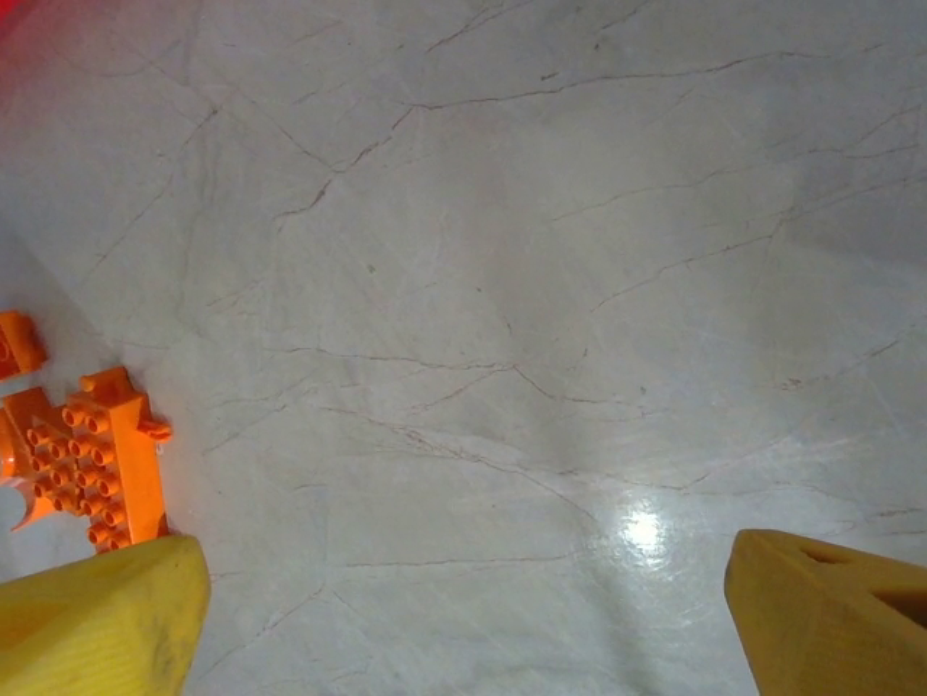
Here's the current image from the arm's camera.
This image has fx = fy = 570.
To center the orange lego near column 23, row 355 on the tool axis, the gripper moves 0.221 m left and 0.056 m down.
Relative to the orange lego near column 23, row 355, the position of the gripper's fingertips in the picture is lower.
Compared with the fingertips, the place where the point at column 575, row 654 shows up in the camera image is lower.
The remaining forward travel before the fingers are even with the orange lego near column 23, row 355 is 0.185 m.
